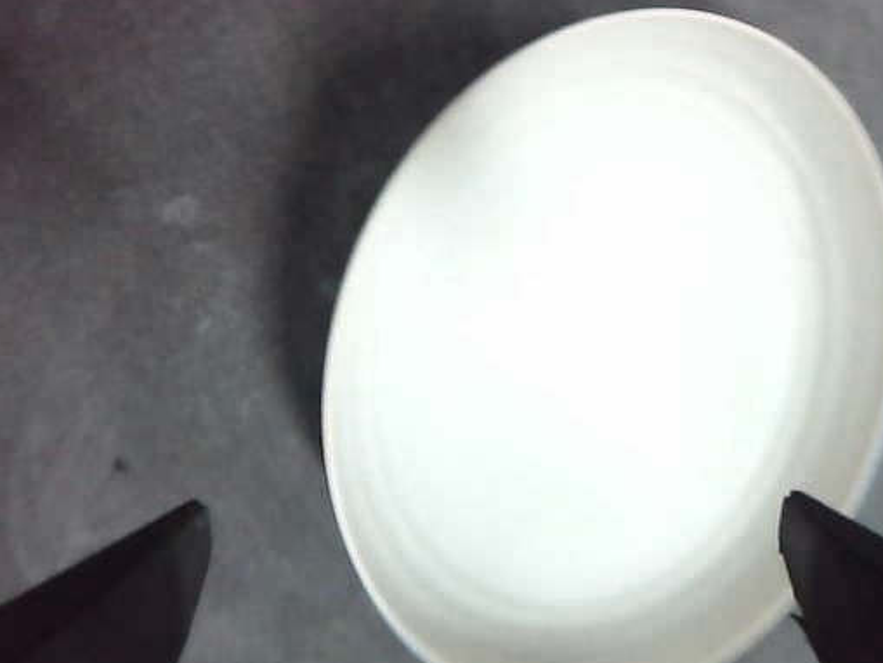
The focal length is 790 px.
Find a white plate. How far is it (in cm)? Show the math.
Position in the image: (625, 330)
Endpoints: (418, 657), (808, 62)
Size in the image = √((808 - 418)² + (657 - 62)²) = 711 px
Real size ≈ 20.8 cm
Distance = focal length · real size / size in the image = 790 · 20.8 / 711 = 23.1 cm
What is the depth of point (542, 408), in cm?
24.7
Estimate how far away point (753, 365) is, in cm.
27.7
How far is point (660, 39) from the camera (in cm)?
22.2
